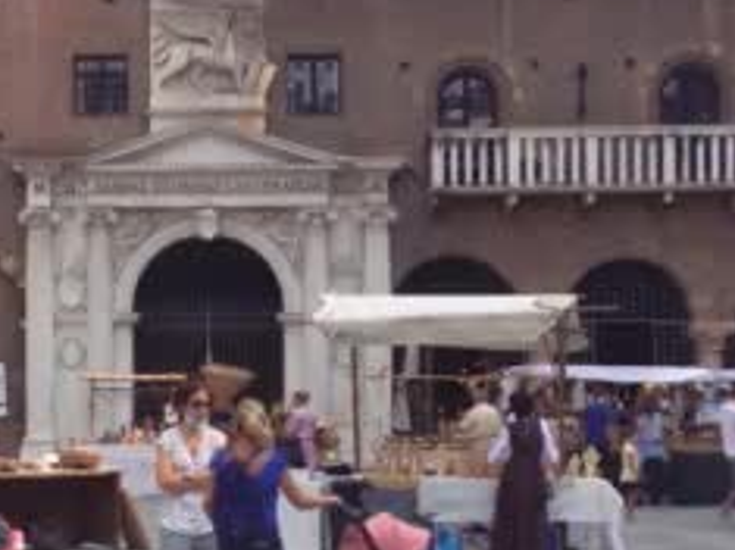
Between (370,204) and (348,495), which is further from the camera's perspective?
(370,204)

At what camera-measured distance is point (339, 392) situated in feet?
76.8

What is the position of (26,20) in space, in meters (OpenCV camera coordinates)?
(-5.28, -3.96, 24.33)

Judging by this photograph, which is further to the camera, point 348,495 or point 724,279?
point 724,279

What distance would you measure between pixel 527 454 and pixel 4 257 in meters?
12.8

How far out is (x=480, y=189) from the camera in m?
23.8

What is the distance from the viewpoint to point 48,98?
79.6ft

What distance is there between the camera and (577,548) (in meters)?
14.2

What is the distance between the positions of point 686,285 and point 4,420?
10544 mm

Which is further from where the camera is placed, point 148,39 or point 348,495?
point 148,39

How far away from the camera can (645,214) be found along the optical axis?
2459 cm

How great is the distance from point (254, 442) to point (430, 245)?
16730 millimetres

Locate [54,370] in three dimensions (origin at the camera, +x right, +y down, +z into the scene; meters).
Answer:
(-4.67, 1.42, 23.35)

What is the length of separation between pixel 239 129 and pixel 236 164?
56 centimetres

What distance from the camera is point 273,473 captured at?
25.7 feet

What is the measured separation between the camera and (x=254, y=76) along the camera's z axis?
24.3 meters

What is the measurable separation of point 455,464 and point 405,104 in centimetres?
1152

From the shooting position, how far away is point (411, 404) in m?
24.0

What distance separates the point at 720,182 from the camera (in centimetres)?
2407

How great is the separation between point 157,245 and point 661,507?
8234 millimetres

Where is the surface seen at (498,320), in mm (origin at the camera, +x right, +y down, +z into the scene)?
(1190, 420, 14741)
